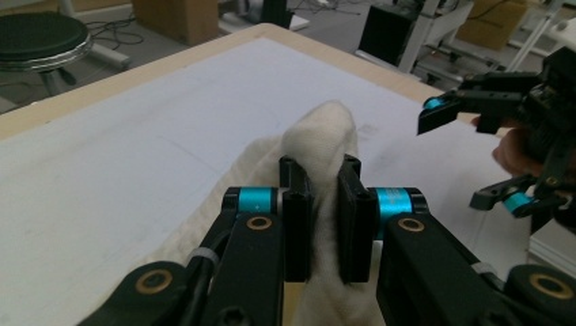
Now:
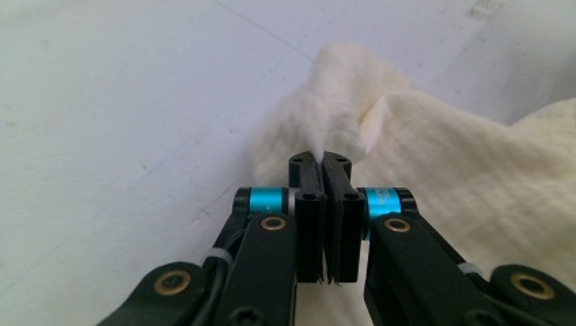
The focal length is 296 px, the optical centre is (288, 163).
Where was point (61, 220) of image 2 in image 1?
[44, 293]
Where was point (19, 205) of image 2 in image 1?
[21, 284]
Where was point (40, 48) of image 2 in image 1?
[52, 180]
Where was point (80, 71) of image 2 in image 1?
[74, 194]
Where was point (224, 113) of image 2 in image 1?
[161, 220]
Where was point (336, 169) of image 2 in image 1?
on the gripper
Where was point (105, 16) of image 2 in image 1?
[97, 156]
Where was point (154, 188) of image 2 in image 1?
[106, 271]
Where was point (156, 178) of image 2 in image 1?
[109, 264]
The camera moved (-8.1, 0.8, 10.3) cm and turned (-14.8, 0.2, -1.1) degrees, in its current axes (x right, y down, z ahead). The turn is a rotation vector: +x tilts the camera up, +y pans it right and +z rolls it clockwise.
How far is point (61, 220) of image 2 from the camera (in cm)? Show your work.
Match in image 1: (44, 293)
Lens distortion: small
Corrected for the turn = (44, 293) rotated by (14.8, -0.2, 1.1) degrees = (58, 205)
Parallax in y = 205 - 220 = -15 px
Pixels from centre = 205 - 163 = 42 px
Depth = (focal length * move down - pixels from centre * move ahead) / parallax = (296 * 0.8 - 42 * 10.3) / (-15) = (236.8 - 432.6) / (-15) = -195.8 / (-15) = 13.1 cm
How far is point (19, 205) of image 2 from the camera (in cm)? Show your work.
Match in image 1: (21, 284)
Lens distortion: small
Corrected for the turn = (21, 284) rotated by (14.8, -0.2, 1.1) degrees = (35, 197)
Parallax in x = 35 - 19 = 16 px
Pixels from centre = 35 - 288 = -253 px
Depth = (focal length * move right - pixels from centre * move ahead) / parallax = (296 * (-8.1) - (-253) * 10.3) / 16 = (-2397.6 - (-2605.9)) / 16 = 208.3 / 16 = 13.0 cm
